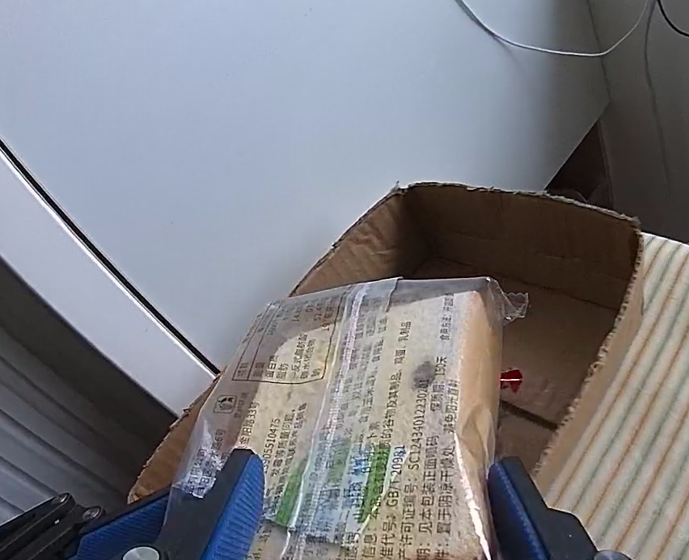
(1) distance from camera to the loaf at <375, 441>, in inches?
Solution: 4.6 in
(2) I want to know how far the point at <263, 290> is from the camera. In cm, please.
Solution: 34.9 cm
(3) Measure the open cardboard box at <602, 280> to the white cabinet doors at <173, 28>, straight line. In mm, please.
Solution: 286 mm
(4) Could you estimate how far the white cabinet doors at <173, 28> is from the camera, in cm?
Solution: 26.1 cm
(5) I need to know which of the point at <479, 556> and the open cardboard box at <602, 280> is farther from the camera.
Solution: The open cardboard box at <602, 280>
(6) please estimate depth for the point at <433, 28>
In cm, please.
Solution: 38.5 cm
